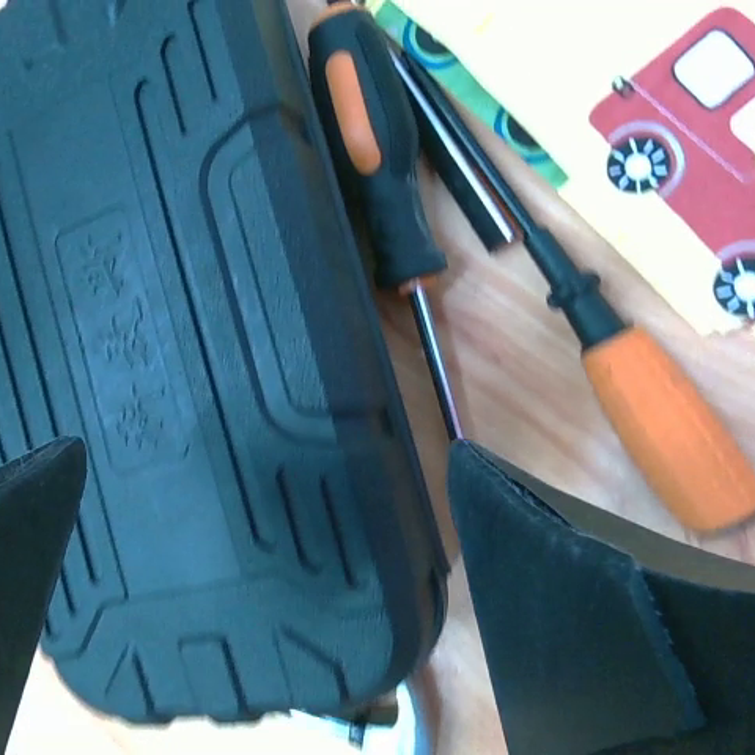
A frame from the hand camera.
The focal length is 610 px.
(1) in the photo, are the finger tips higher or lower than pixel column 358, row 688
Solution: higher
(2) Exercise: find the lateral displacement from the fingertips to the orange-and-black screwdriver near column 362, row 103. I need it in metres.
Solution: 0.030 metres right
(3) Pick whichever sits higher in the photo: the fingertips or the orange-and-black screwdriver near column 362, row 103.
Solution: the orange-and-black screwdriver near column 362, row 103
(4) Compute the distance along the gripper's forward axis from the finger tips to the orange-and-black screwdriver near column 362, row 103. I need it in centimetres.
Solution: ~11.3 centimetres
